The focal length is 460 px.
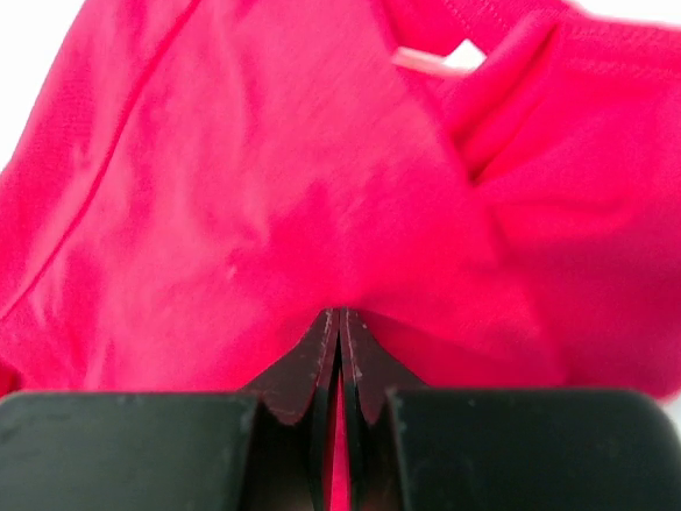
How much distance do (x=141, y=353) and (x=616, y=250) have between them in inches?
6.53

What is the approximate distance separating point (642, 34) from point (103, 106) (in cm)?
18.7

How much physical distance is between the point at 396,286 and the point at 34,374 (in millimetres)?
167

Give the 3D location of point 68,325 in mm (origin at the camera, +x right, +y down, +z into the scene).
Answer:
(-115, 29, 191)

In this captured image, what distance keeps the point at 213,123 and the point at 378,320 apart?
9.3 cm

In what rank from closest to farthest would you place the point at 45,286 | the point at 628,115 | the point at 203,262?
the point at 628,115 → the point at 203,262 → the point at 45,286

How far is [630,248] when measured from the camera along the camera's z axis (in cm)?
12.0

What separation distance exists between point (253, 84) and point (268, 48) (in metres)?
0.014

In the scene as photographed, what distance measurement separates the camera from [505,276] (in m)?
0.131

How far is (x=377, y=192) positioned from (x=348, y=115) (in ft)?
0.093

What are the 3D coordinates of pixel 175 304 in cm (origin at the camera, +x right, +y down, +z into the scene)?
(-6.2, 1.8, 17.1)

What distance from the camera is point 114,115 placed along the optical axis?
0.595 feet

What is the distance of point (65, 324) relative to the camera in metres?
0.191

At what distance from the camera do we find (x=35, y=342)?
0.642 feet

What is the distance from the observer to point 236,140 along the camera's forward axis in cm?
16.2

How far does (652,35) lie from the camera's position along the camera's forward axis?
0.390 feet

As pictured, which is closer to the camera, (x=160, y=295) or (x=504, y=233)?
(x=504, y=233)

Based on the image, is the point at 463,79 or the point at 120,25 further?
the point at 120,25

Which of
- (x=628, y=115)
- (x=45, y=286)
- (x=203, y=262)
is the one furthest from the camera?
(x=45, y=286)

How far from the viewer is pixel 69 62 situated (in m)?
0.185

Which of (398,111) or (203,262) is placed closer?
(398,111)

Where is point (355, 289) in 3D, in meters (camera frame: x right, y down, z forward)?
(0.005, 0.011, 0.144)

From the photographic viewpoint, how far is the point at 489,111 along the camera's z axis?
13.4 cm
